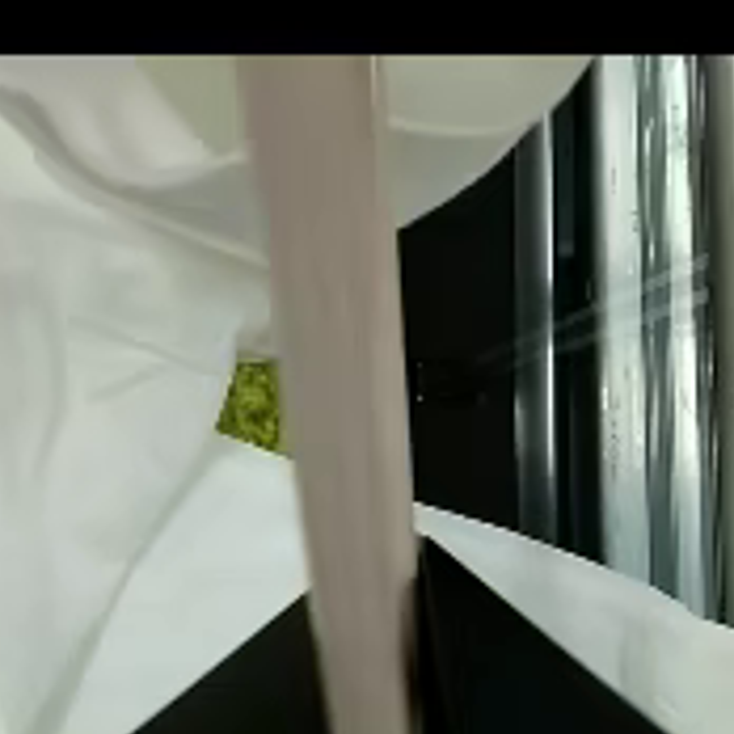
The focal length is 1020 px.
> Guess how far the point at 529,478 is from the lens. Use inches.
11.7 in
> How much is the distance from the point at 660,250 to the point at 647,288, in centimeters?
1.3 cm
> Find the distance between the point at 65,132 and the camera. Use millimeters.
260 mm
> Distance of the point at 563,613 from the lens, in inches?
11.3 in
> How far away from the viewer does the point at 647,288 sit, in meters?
0.315 m
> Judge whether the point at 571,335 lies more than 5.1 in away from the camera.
yep
